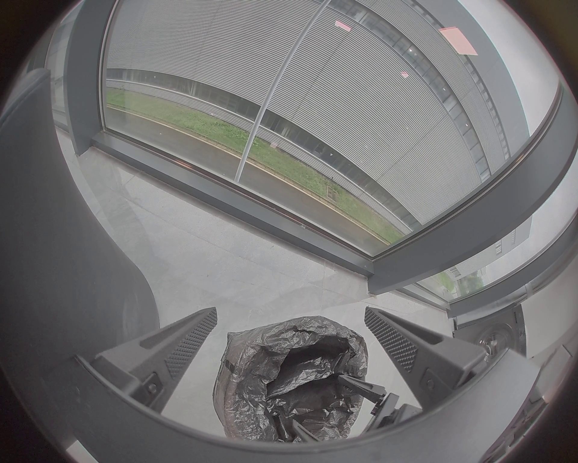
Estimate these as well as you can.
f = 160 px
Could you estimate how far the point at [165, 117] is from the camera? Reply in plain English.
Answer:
34.0 cm or so.
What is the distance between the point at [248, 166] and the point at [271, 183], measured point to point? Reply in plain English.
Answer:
They're about 9.1 cm apart.
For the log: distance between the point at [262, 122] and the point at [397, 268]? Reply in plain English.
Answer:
Roughly 69.9 cm.
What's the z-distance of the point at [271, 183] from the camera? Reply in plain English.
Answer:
Roughly 49.9 cm.
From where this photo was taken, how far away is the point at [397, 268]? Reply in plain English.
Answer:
I'd say 55.6 cm.
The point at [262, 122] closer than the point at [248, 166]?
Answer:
yes
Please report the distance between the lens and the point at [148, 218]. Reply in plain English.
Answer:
Looks like 36.0 cm.
